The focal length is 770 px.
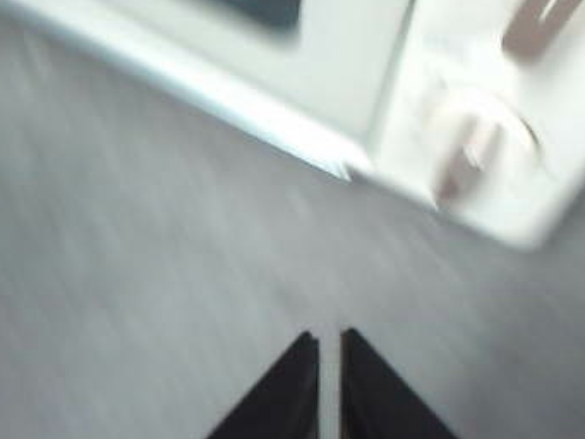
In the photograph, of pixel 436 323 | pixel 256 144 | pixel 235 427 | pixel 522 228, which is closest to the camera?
pixel 235 427

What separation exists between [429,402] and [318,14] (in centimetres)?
14.2

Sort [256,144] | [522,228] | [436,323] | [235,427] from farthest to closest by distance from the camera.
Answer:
[256,144] > [436,323] > [522,228] > [235,427]

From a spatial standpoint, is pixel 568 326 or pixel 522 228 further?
pixel 568 326

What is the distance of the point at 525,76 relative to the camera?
0.20 metres

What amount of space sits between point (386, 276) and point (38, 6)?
17.4cm

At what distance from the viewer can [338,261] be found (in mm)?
300

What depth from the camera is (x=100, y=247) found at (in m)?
0.30

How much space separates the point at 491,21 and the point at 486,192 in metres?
0.08

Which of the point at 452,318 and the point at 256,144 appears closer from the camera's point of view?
the point at 452,318

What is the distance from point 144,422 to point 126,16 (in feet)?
0.48

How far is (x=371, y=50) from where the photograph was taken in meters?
0.23

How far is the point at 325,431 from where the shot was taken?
0.27 metres

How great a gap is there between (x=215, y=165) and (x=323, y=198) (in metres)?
0.05

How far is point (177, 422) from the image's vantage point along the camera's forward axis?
10.66 inches

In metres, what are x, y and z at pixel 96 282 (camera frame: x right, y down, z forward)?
(-0.072, 0.023, 0.291)

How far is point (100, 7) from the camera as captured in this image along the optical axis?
29.3 cm

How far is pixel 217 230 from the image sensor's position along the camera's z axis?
0.994 ft

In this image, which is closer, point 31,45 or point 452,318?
point 452,318

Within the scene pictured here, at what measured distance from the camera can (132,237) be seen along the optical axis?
29.9 cm

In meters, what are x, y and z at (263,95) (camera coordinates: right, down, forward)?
(-0.011, -0.046, 0.284)

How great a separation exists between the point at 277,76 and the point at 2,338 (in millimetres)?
133

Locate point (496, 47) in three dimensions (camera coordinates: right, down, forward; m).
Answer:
(0.054, -0.045, 0.199)
